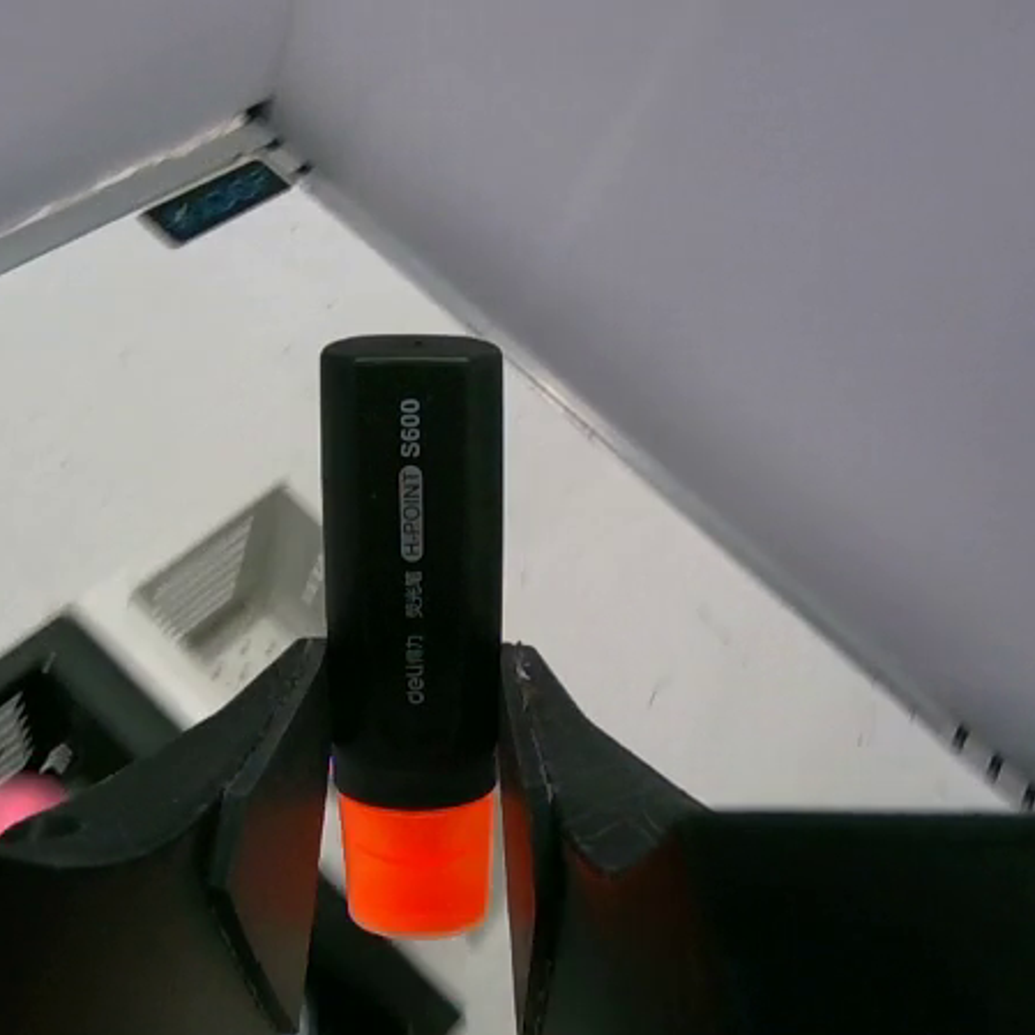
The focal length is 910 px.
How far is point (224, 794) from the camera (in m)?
0.09
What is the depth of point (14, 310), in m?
0.50
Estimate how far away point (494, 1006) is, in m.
0.41
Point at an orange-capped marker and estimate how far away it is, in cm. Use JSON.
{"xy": [411, 404], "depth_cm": 11.7}
